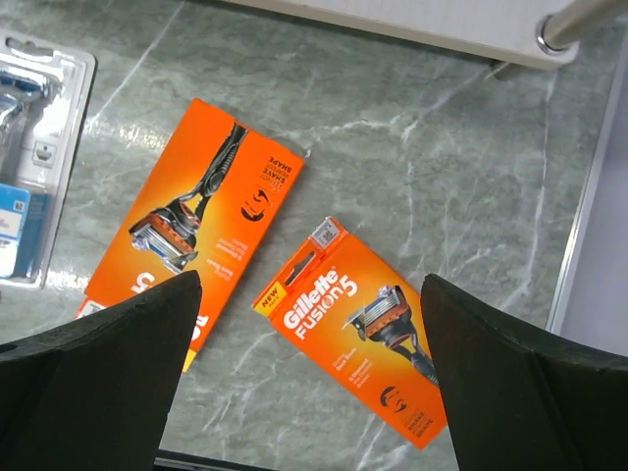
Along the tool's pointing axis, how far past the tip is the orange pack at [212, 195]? 135 millimeters
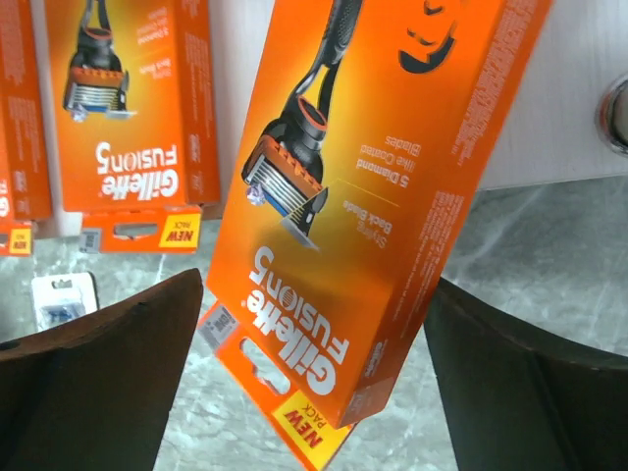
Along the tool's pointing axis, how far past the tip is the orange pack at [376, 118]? 21 millimeters
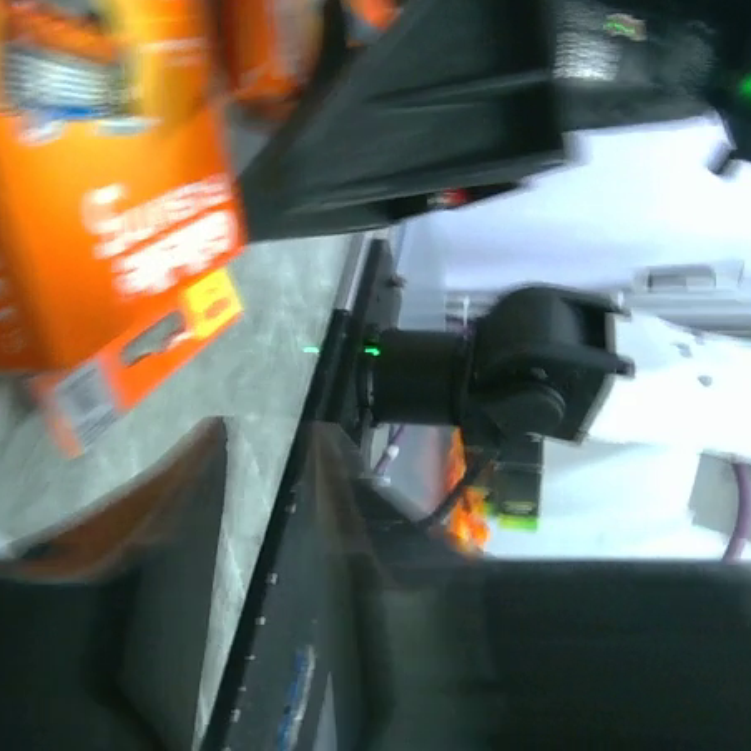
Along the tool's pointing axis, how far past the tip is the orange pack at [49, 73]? 61 millimeters
